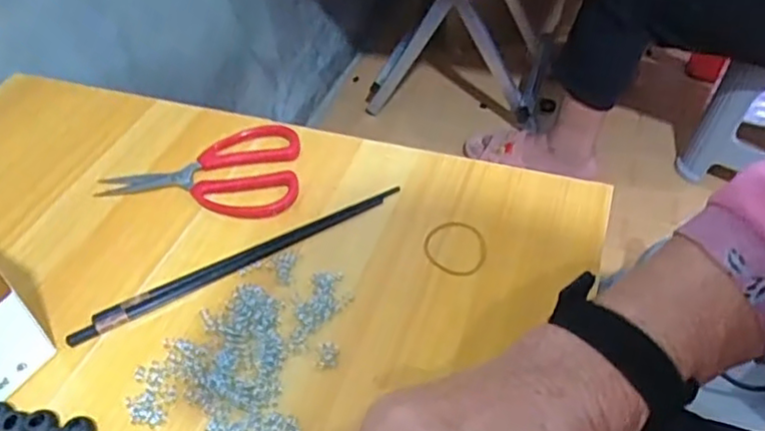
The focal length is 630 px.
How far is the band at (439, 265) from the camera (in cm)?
45.8
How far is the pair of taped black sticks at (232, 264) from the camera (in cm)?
45.7
